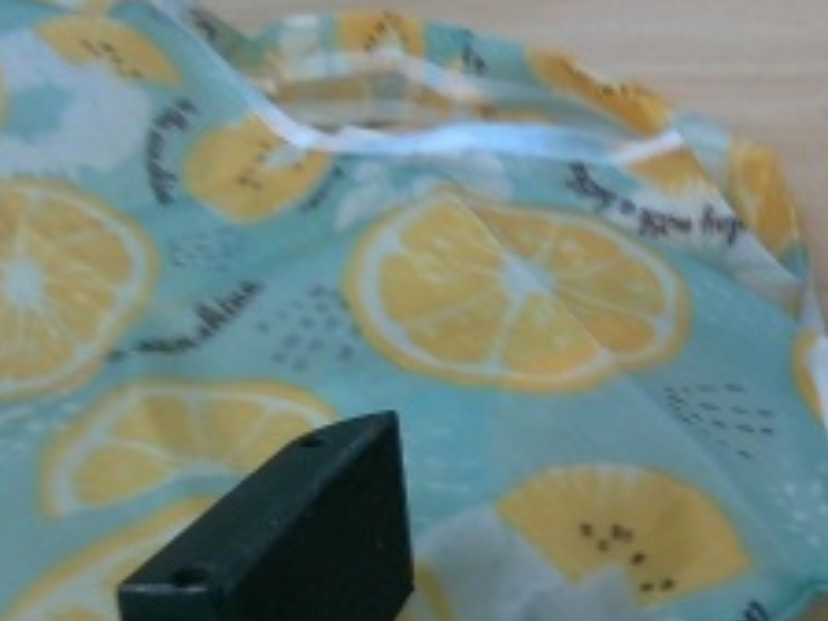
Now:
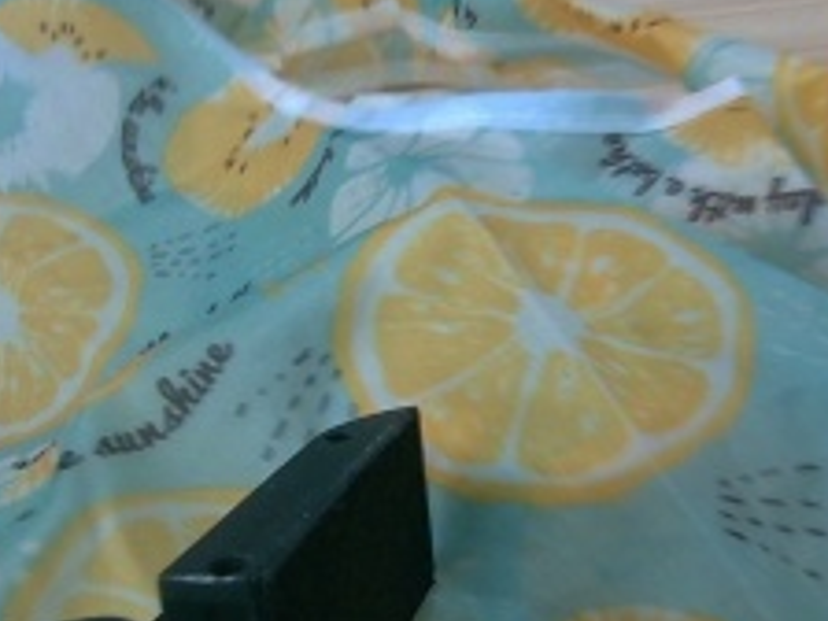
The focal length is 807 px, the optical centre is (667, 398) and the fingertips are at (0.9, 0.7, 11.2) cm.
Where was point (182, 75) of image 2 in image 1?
[205, 102]
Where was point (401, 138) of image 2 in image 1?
[401, 156]
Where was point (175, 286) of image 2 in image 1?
[190, 274]
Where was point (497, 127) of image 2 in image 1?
[483, 149]
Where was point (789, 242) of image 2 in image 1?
[716, 254]
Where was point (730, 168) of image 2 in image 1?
[672, 196]
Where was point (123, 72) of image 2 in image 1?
[154, 91]
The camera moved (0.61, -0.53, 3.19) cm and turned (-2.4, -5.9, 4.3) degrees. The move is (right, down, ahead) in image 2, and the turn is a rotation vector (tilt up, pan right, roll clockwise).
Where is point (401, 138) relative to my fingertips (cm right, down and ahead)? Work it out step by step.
In image 1: (401, 156)
Lens distortion: small
Corrected for the turn = (401, 156) rotated by (2.4, 5.9, -4.3) degrees = (469, 144)
Disparity in x = 469 - 401 = 68 px
Pixels from centre = 469 - 667 = -198 px
Depth = (focal length × move right - pixels from centre × move ahead) / disparity = (807 × 0.61 - (-198) × 3.19) / 68 = (492.27 - (-631.62)) / 68 = 1123.89 / 68 = 16.5 cm
Right of the camera = (x - centre x) × depth / focal length = (401 - 667) × 16.5 / 807 = -5.4 cm
Down from the camera = (y - centre y) × depth / focal length = (138 - 398) × 16.5 / 807 = -5.3 cm
Offset = (right, down, depth) - fingertips = (-5.4, -5.3, 16.5) - (0.9, 0.7, 11.2) = (-6.3, -6.0, 5.3) cm
Between the fingers? no
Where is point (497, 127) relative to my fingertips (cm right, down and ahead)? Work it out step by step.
In image 1: (483, 149)
Lens distortion: small
Corrected for the turn = (483, 149) rotated by (2.4, 5.9, -4.3) degrees = (548, 128)
Disparity in x = 548 - 497 = 51 px
Pixels from centre = 548 - 667 = -119 px
Depth = (focal length × move right - pixels from centre × move ahead) / disparity = (807 × 0.61 - (-119) × 3.19) / 51 = (492.27 - (-379.61)) / 51 = 871.88 / 51 = 17.1 cm
Right of the camera = (x - centre x) × depth / focal length = (497 - 667) × 17.1 / 807 = -3.6 cm
Down from the camera = (y - centre y) × depth / focal length = (127 - 398) × 17.1 / 807 = -5.7 cm
Offset = (right, down, depth) - fingertips = (-3.6, -5.7, 17.1) - (0.9, 0.7, 11.2) = (-4.5, -6.4, 5.9) cm
Between the fingers? no
